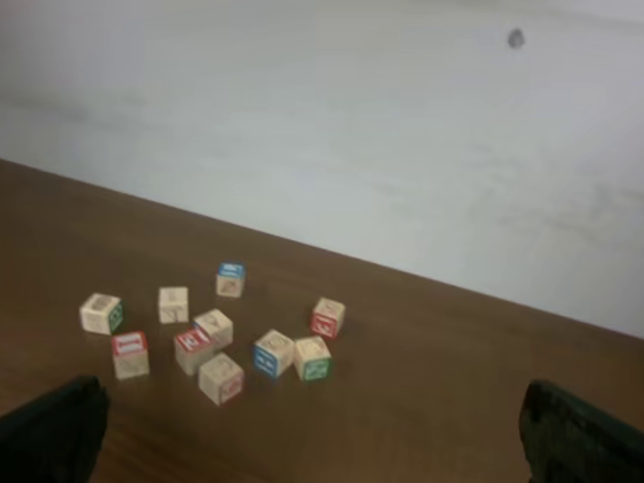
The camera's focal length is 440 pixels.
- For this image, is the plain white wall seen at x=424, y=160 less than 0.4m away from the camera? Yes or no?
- No
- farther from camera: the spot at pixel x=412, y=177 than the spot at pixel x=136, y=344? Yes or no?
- Yes
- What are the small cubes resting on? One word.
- Table
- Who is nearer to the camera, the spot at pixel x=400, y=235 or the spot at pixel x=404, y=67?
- The spot at pixel x=404, y=67 is closer to the camera.
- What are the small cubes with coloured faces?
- Toy letter blocks
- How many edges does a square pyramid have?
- Eight edges
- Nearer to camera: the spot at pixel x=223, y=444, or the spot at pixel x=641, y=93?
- I'd say the spot at pixel x=223, y=444.
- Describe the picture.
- Several small wooden letter blocks are scattered on a brown surface in front of a pale wall, with dark gripper fingers at the lower edges.
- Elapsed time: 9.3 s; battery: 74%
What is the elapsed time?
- 9.3 s
